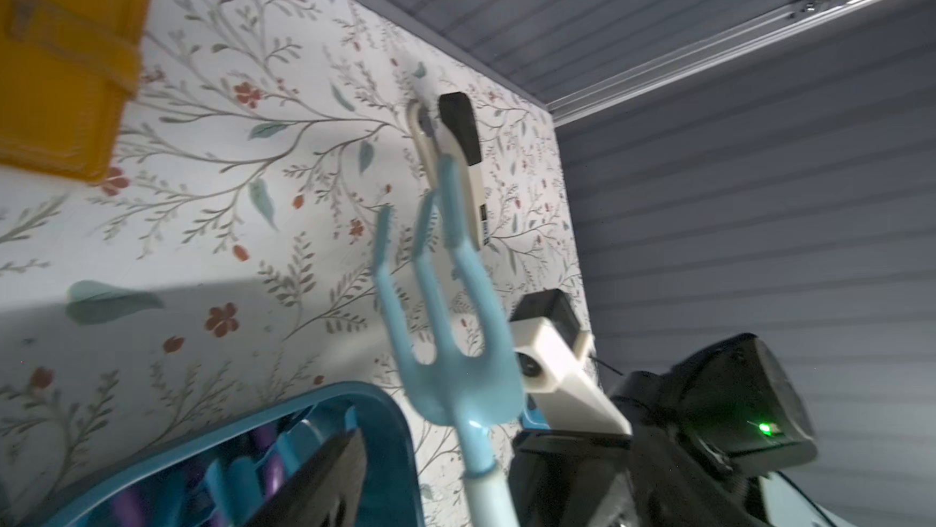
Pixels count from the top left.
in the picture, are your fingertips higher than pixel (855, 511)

yes

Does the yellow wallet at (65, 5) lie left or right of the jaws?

left

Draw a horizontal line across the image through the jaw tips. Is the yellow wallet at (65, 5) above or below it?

above

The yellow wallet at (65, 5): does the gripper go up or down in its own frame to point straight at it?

up

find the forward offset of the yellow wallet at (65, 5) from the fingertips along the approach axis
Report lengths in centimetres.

11.6

